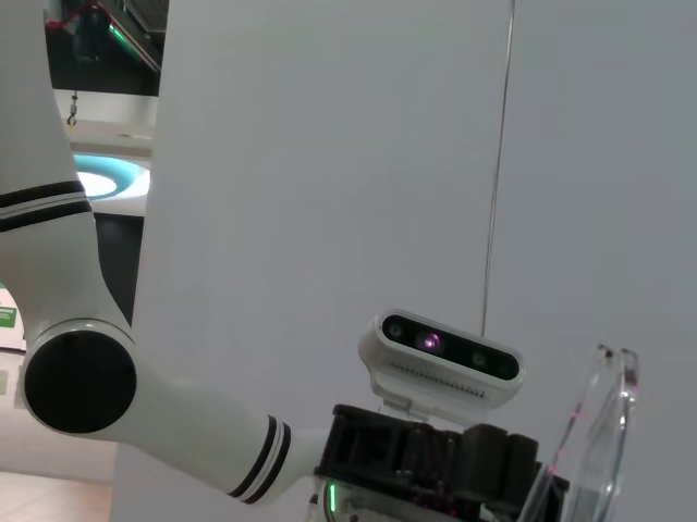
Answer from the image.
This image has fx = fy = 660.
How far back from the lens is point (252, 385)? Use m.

0.752 metres

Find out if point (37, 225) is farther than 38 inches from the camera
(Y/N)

N

